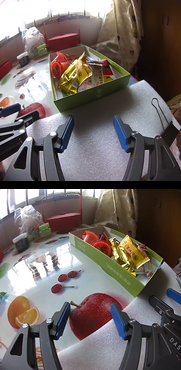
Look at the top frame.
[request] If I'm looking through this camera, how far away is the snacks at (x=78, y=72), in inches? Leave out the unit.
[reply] 6.7
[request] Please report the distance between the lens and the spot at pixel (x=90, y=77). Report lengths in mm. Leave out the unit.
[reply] 159
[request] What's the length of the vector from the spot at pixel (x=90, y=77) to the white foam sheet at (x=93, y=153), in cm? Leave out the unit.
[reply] 12.6
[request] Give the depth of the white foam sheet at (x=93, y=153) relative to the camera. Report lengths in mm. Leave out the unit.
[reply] 87
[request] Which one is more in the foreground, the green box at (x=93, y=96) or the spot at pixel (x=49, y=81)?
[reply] green box at (x=93, y=96)
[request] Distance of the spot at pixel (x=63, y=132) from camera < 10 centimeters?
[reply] Yes.
